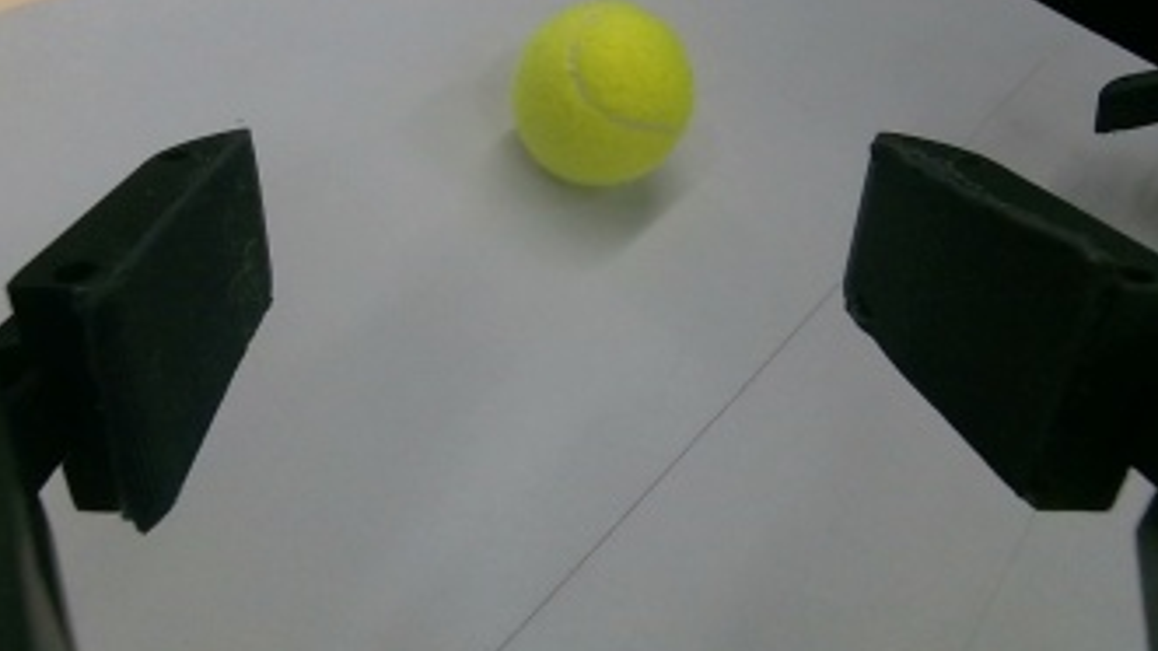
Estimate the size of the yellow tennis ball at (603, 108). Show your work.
Real span: about 6.3 cm
Edges: (603, 1), (603, 183)
Span in the image = 183 - 1 = 182 px
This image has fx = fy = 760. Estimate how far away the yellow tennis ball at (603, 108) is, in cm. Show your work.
Depth = focal length * real span / span in the image = 760 * 6.3 / 182 = 26.3 cm
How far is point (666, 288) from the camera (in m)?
0.274
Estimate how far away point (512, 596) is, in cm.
20.3
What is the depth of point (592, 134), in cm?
25.6
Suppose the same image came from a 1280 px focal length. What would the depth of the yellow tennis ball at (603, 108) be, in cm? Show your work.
Depth = focal length * real span / span in the image = 1280 * 6.3 / 182 = 44.3 cm
